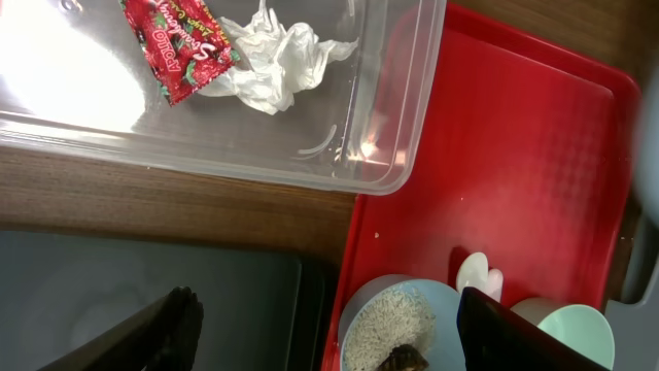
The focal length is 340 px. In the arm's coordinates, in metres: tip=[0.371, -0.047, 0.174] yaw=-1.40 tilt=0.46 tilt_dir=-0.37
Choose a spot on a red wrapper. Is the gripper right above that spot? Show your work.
Red wrapper: pixel (183, 42)
Where the gripper would land: (272, 213)
Offset right in the image ≈ -0.061 m
Offset up in the image ≈ 0.118 m
Image right, in the arm's axes = (cos(yaw), sin(yaw)) = (cos(-1.40), sin(-1.40)) = (0.170, -0.985)
Image up, in the arm's axes = (-sin(yaw), cos(yaw)) = (0.985, 0.170)
Move = offset right * image right + offset up * image up = -0.061 * (0.170, -0.985) + 0.118 * (0.985, 0.170) = (0.106, 0.080) m
New position = tip + move = (0.371, -0.047) + (0.106, 0.080) = (0.477, 0.033) m
Length of the move = sqrt(0.106^2 + 0.080^2) = 0.133 m
Lined up (within 0.02 m)? 0.133 >= 0.02, so no
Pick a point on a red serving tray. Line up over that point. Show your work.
Red serving tray: pixel (516, 189)
Where the gripper would land: (272, 213)
Offset right in the image ≈ 0.239 m
Offset up in the image ≈ 0.020 m
Image right, in the arm's axes = (cos(yaw), sin(yaw)) = (cos(-1.40), sin(-1.40)) = (0.170, -0.985)
Image up, in the arm's axes = (-sin(yaw), cos(yaw)) = (0.985, 0.170)
Move = offset right * image right + offset up * image up = 0.239 * (0.170, -0.985) + 0.020 * (0.985, 0.170) = (0.060, -0.232) m
New position = tip + move = (0.371, -0.047) + (0.060, -0.232) = (0.431, -0.279) m
Length of the move = sqrt(0.060^2 + (-0.232)^2) = 0.240 m
Lined up before moving (within 0.02 m)? 0.240 >= 0.02, so no
